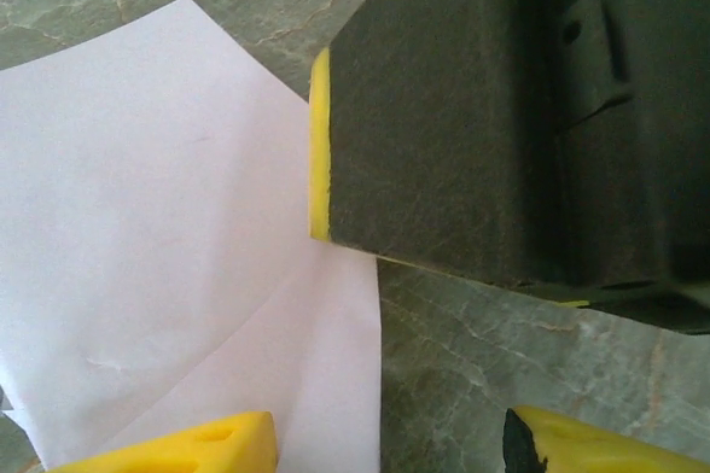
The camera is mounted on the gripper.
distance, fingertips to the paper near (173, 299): 68 millimeters
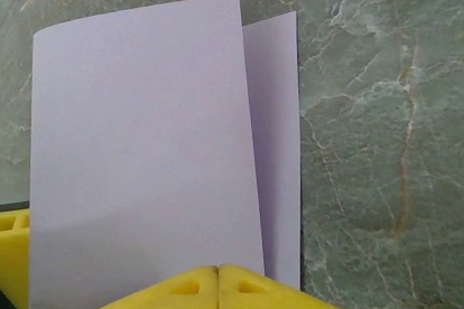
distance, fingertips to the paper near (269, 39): 68 millimeters
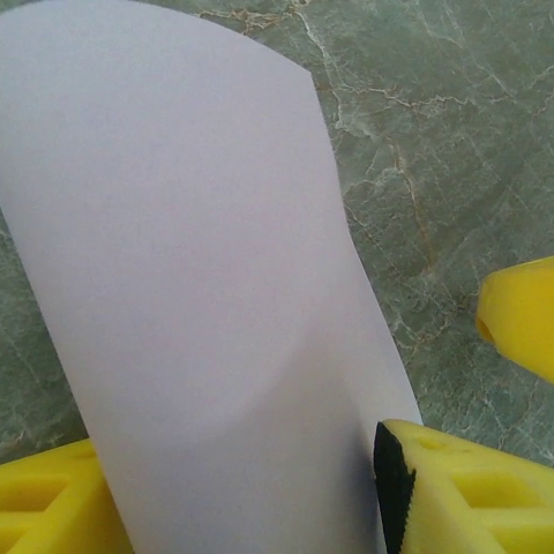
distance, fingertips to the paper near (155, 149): 62 millimeters
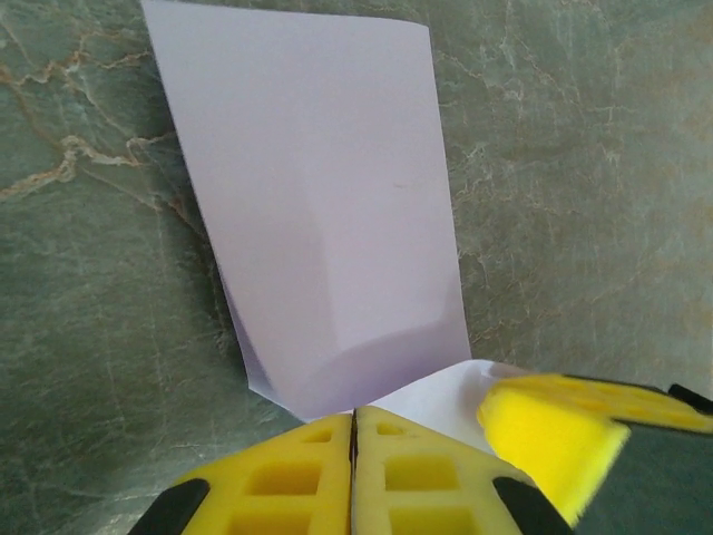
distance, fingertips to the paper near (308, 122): 84 millimeters
